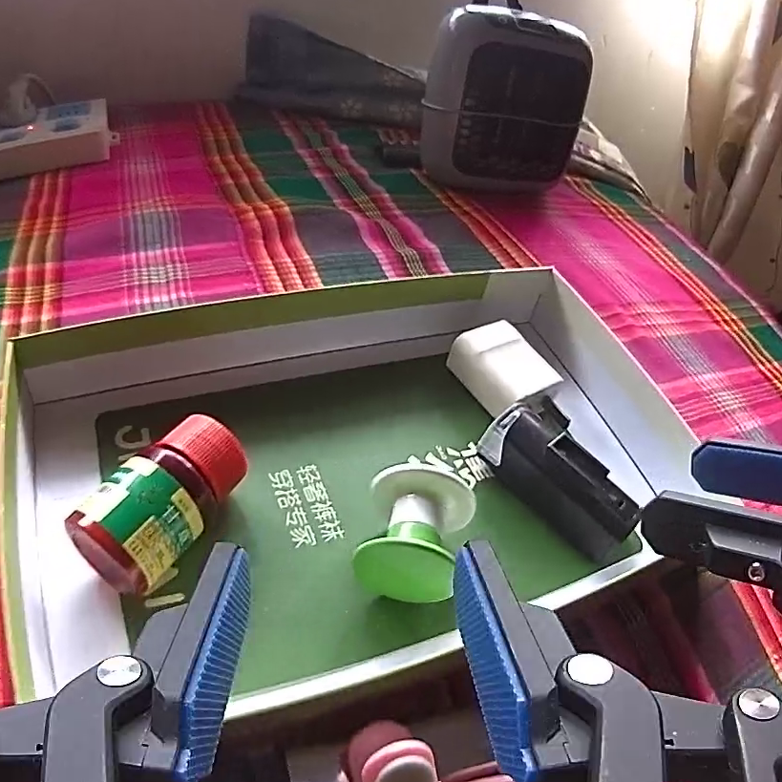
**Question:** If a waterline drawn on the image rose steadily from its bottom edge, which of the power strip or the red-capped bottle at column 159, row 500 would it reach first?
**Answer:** the red-capped bottle

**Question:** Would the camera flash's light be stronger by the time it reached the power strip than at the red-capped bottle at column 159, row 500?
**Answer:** no

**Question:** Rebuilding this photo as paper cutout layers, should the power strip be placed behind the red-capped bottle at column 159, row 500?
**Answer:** yes

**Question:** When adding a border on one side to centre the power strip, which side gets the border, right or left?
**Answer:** left

